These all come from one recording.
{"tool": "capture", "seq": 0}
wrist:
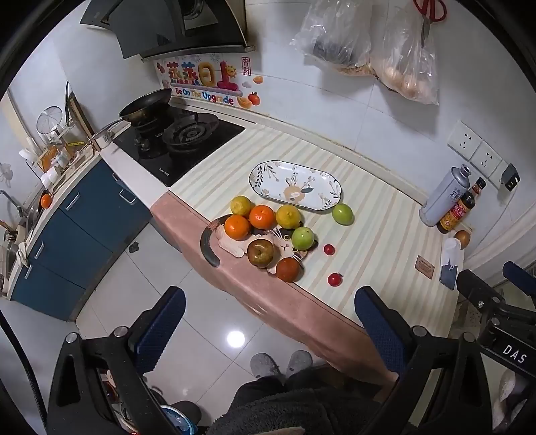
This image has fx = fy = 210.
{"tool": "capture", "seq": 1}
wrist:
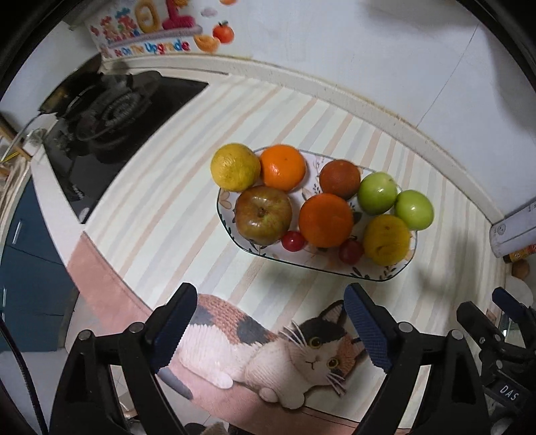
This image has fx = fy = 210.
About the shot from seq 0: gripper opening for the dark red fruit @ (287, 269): 0.059 metres.
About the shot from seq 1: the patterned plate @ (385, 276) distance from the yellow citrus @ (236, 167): 0.216 metres.
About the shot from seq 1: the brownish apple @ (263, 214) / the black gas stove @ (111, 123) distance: 0.408 metres.
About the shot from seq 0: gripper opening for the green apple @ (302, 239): 0.058 metres.
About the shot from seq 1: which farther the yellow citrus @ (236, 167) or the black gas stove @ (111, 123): The black gas stove.
